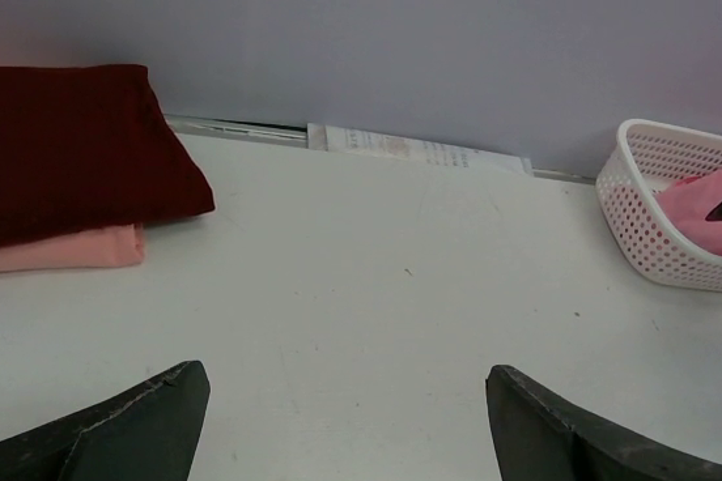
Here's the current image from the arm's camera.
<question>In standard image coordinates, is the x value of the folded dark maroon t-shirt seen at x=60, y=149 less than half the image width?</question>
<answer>yes</answer>
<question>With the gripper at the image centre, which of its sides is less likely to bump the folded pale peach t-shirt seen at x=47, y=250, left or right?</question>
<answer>right</answer>
